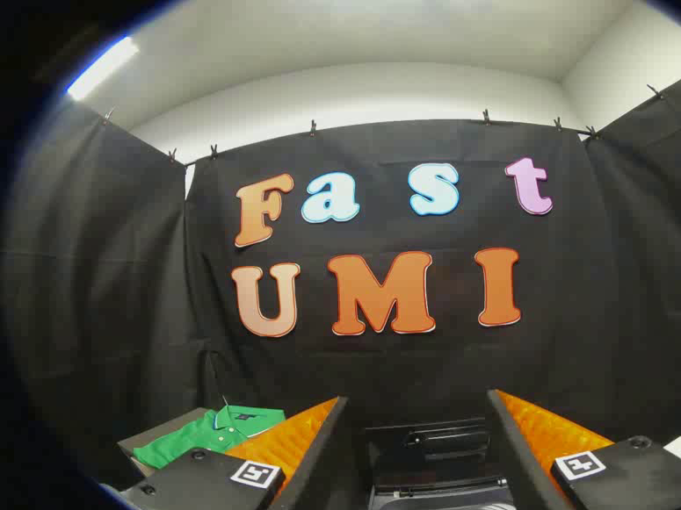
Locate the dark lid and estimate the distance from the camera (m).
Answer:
[430, 453], 0.428 m

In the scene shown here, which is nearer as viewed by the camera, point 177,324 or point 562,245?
point 562,245

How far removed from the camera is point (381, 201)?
107.5 cm

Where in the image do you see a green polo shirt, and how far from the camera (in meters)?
(210, 435), 0.421 meters

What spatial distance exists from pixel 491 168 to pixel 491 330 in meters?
0.767

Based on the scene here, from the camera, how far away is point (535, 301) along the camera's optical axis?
33.53 inches

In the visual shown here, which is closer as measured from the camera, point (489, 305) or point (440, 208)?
point (489, 305)

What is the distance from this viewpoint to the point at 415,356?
0.934m

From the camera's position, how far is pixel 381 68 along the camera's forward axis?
134.7cm

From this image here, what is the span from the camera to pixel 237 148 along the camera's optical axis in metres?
1.285

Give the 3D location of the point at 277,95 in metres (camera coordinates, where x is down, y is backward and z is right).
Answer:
(-1.096, -1.412, -0.462)

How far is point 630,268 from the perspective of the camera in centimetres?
71.4

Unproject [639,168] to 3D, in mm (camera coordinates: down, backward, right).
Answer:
(-549, -683, 1326)

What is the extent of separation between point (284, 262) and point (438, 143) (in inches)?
33.61

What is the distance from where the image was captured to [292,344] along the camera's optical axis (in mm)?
1047

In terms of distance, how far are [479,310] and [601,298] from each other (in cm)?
56.3

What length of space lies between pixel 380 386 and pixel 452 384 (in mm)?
273

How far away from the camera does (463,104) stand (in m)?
1.186
